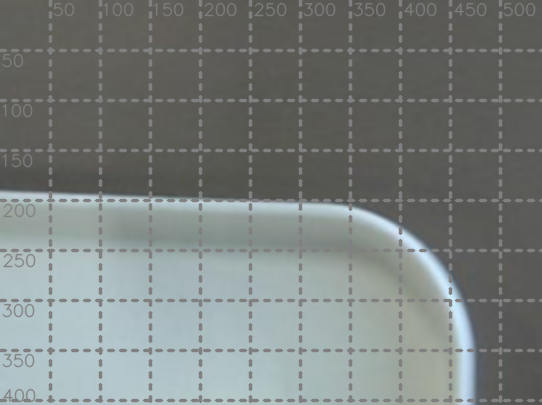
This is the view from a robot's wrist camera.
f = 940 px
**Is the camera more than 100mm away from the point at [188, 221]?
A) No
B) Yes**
B) Yes

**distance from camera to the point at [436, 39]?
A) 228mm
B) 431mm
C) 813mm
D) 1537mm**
A) 228mm

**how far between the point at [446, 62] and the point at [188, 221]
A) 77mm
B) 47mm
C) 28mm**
A) 77mm

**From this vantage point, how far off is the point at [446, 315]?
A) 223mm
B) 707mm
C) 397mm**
A) 223mm

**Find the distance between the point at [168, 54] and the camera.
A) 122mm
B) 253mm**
B) 253mm

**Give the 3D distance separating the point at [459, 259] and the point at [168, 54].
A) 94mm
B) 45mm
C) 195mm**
A) 94mm

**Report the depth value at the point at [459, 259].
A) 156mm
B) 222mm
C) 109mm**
B) 222mm

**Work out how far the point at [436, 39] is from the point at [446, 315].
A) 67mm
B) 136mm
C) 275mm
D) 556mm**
A) 67mm

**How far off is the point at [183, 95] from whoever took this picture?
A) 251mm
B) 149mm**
A) 251mm

